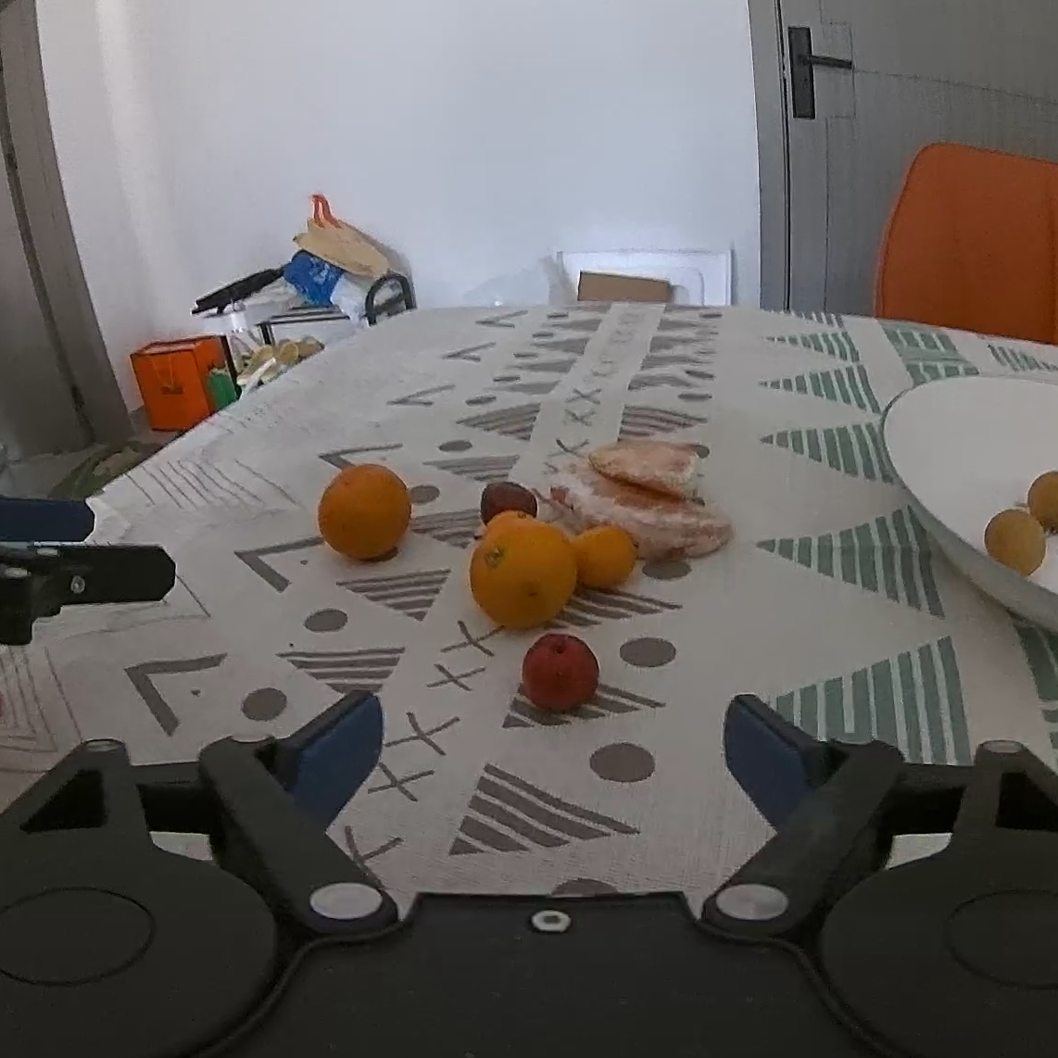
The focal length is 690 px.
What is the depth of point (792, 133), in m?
1.36
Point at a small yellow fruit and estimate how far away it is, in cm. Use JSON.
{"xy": [1012, 537], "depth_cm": 22.0}
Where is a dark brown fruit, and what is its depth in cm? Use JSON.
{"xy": [502, 496], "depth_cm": 29.4}
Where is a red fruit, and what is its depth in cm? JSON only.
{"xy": [559, 671], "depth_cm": 20.7}
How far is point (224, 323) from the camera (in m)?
1.93
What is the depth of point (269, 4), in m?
1.50
